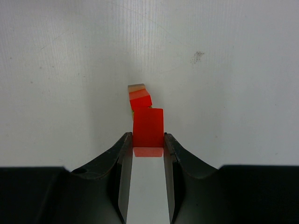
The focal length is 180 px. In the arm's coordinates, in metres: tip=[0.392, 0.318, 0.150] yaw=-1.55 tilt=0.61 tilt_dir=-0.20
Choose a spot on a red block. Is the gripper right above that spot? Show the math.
Red block: at (148, 127)
Where the gripper would land: (147, 136)
Offset right in the image ≈ 0.001 m
Offset up in the image ≈ 0.007 m
Image right, in the arm's axes = (cos(yaw), sin(yaw)) = (cos(-1.55), sin(-1.55)) = (0.021, -1.000)
Image up, in the arm's axes = (-sin(yaw), cos(yaw)) = (1.000, 0.021)
Move = offset right * image right + offset up * image up = 0.001 * (0.021, -1.000) + 0.007 * (1.000, 0.021) = (0.007, -0.001) m
Goal = tip + move = (0.392, 0.318) + (0.007, -0.001) = (0.399, 0.317) m
Length of the move = sqrt(0.007^2 + (-0.001)^2) = 0.007 m
Lined up (within 0.02 m)? 0.007 < 0.02, so yes
